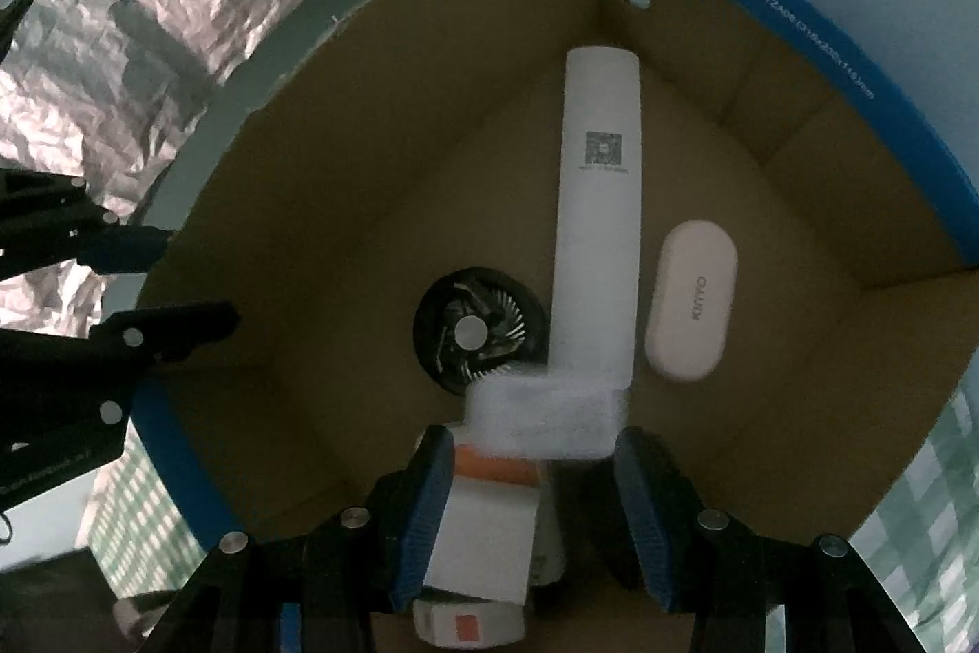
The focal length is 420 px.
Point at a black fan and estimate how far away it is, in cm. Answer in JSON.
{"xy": [480, 322], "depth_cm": 17.9}
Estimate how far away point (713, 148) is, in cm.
18.9
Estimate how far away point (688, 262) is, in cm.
17.0
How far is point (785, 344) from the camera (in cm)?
18.5
